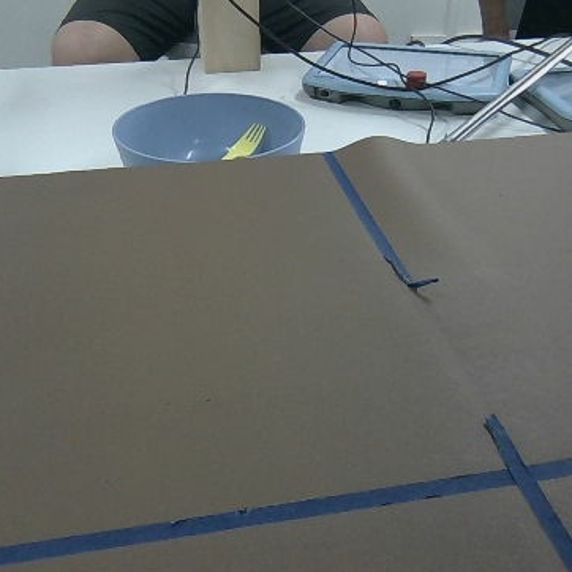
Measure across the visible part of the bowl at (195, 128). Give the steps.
True span ~ 19.6 cm
Edges: (112, 134), (301, 119)
Span in pixels = sqrt((301 - 112)**2 + (134 - 119)**2) = 190 px
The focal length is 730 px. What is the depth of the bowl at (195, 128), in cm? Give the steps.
Distance = focal length * true span / span in pixels = 730 * 19.6 / 190 = 75.3 cm
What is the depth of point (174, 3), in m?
1.40
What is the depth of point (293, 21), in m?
1.39
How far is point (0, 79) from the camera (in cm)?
117.9
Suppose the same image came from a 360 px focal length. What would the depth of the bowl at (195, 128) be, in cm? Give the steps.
Distance = focal length * true span / span in pixels = 360 * 19.6 / 190 = 37.1 cm
